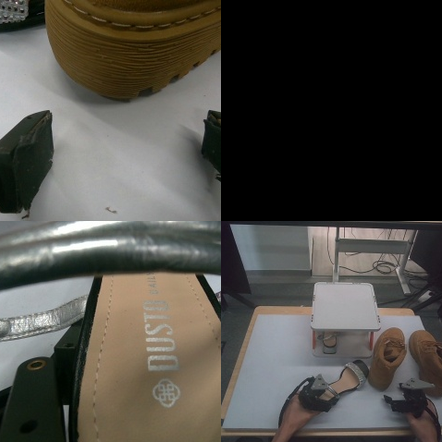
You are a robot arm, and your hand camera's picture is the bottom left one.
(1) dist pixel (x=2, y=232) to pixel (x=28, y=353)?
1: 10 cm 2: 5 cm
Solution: 1: 10 cm
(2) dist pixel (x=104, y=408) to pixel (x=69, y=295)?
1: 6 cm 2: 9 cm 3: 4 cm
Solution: 2: 9 cm
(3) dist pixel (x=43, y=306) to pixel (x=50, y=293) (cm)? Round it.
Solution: 1 cm.
